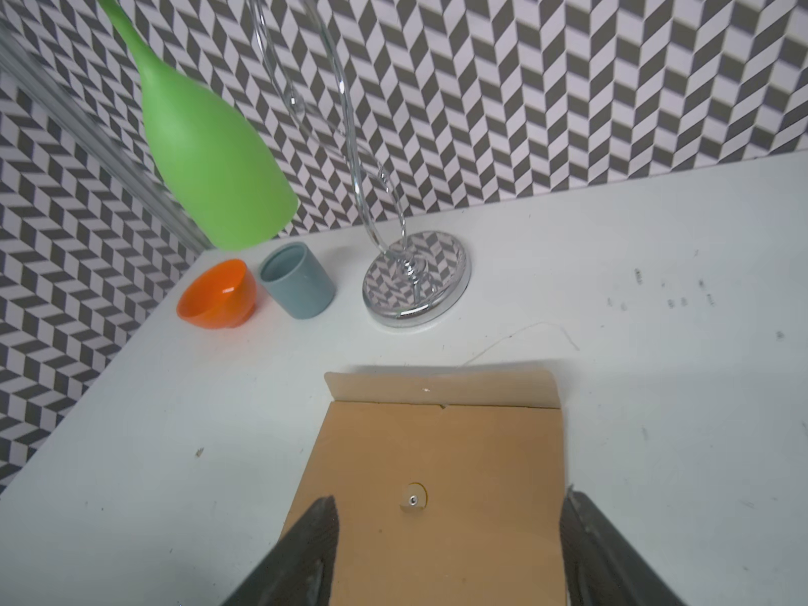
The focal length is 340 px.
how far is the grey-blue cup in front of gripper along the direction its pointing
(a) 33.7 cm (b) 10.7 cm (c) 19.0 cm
a
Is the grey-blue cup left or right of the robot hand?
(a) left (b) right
a
